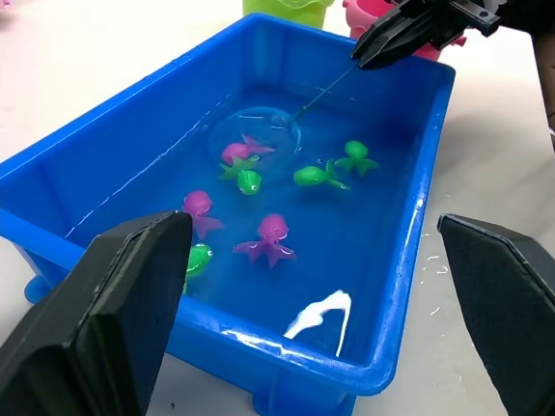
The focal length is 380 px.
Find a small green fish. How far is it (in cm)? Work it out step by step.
Pixel: (249, 181)
Edge pixels: (249, 170), (249, 194)
Apparent size = 194 - 170 = 24 px
Actual size ≈ 1.7 cm
Distance from the camera = focal length · actual size / apparent size = 380 · 1.7 / 24 = 26.9 cm
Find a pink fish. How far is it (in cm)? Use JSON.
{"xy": [198, 204], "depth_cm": 25.0}
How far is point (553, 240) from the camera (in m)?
0.31
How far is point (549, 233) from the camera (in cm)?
31.3
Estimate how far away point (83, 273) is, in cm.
6.1
